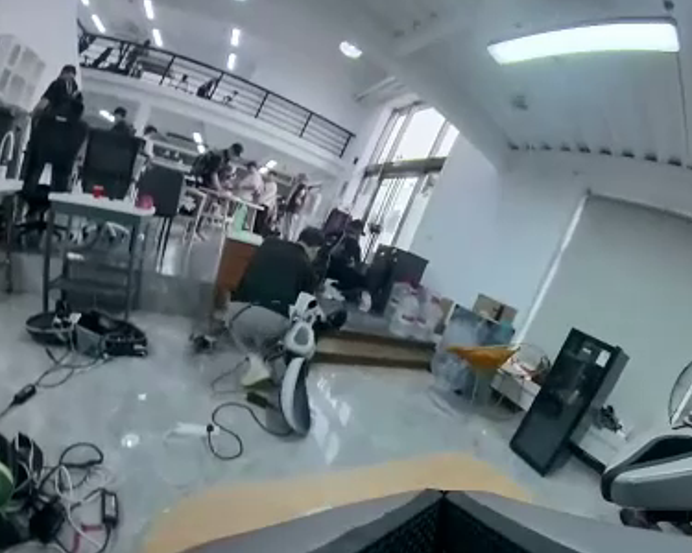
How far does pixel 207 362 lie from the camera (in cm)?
192.2

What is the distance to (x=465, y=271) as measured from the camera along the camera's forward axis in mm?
3478

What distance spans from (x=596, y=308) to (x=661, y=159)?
1656mm

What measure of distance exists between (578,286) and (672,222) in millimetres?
1193

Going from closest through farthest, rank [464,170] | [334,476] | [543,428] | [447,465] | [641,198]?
[334,476] → [447,465] → [543,428] → [641,198] → [464,170]

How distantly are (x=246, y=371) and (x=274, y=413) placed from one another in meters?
0.475

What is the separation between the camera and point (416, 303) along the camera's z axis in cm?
326.2

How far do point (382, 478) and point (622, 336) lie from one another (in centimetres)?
263.5

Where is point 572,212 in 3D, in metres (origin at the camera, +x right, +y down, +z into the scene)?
(2.347, -0.843, 2.373)

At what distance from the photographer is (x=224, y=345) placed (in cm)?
222.5

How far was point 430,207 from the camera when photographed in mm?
4444

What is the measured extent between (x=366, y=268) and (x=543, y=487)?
3065 millimetres

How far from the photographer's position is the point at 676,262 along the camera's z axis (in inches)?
54.28

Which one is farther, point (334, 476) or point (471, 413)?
point (471, 413)

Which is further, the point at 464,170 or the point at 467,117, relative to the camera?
the point at 464,170

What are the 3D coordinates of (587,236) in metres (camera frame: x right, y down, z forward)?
(2.466, -0.578, 2.241)

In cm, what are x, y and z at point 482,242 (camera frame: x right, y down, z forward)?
(172.8, -51.2, 336.0)

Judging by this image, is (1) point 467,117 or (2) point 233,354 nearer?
(2) point 233,354

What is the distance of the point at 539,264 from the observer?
8.412 feet

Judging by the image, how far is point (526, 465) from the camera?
140.7 cm

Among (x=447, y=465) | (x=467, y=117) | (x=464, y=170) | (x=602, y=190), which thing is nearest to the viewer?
(x=447, y=465)

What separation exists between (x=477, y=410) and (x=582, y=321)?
57.03 inches

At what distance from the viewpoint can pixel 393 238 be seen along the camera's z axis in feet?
18.722
